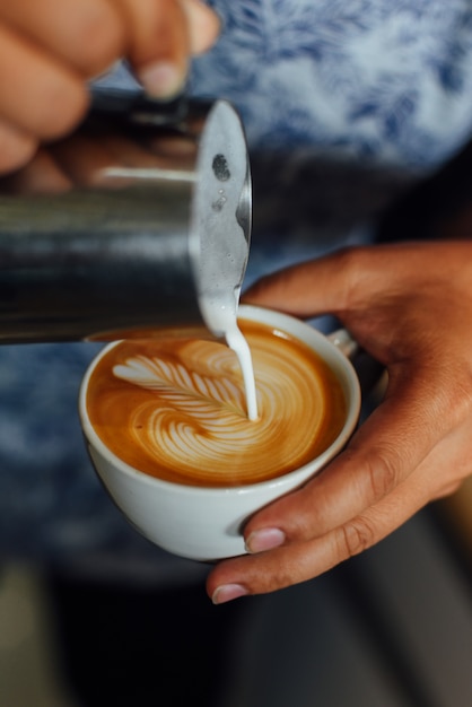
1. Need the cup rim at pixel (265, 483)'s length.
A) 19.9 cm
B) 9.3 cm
B)
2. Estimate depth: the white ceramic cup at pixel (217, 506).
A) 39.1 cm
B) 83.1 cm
A)
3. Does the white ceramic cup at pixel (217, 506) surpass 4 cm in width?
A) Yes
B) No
A)
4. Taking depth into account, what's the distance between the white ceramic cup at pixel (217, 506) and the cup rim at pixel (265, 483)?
1.7 cm
